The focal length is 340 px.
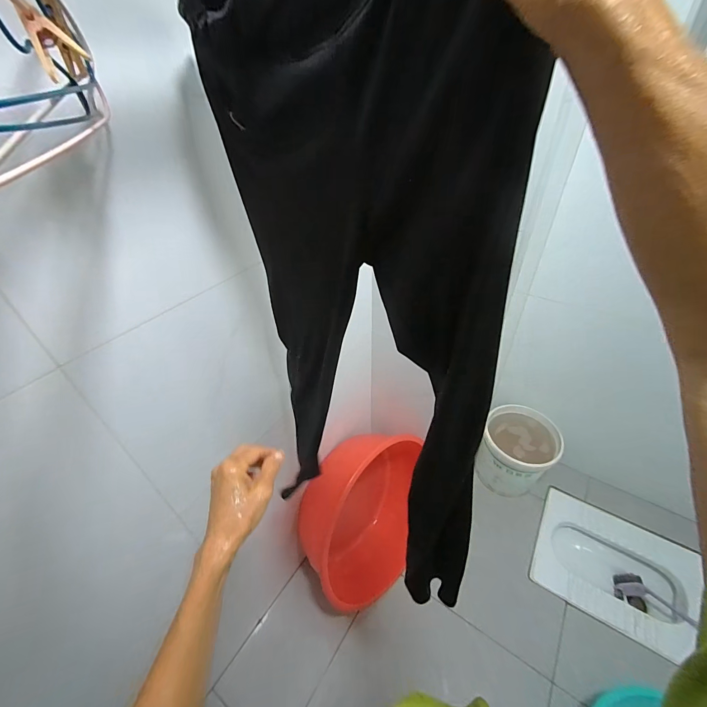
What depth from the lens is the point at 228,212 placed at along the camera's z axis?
548 millimetres

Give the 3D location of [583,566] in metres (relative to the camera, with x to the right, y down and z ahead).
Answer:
(0.885, 0.817, 1.320)

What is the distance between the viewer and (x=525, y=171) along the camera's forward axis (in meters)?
0.252

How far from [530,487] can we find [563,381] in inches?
20.11

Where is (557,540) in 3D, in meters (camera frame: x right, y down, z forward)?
(0.841, 0.772, 1.418)

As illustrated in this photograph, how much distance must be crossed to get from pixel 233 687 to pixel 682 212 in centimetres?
153.5

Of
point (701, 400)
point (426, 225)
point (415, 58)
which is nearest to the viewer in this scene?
point (701, 400)

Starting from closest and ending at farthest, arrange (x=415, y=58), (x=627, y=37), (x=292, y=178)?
(x=627, y=37)
(x=415, y=58)
(x=292, y=178)

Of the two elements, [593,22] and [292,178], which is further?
[292,178]

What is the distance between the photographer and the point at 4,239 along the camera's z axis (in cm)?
34.5

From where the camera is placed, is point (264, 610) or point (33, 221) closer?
point (33, 221)

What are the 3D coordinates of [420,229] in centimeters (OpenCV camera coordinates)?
(6.1, -11.4, 31.7)

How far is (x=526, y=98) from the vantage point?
0.733 ft

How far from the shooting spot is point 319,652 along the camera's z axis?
45.51 inches

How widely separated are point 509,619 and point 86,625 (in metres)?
1.392

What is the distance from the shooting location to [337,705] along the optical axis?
1079mm

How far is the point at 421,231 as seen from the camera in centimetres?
31.6

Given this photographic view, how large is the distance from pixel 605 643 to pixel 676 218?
1.555 meters

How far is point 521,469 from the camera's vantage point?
1354 mm

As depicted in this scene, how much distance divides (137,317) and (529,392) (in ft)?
5.838

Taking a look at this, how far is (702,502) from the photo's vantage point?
0.173 meters

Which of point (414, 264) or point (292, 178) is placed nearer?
point (414, 264)

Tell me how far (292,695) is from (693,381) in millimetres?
1446
